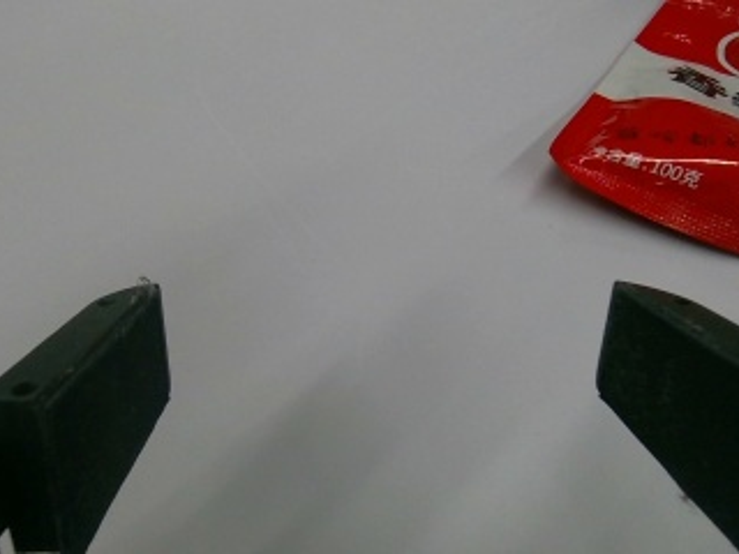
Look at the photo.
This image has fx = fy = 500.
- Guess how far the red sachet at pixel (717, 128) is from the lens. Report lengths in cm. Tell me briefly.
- Estimated at 19.5 cm.
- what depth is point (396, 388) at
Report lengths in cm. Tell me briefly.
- Somewhere near 15.0 cm.
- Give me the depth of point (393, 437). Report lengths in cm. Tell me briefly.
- I'd say 14.2 cm.
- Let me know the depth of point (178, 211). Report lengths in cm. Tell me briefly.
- Somewhere near 18.3 cm.
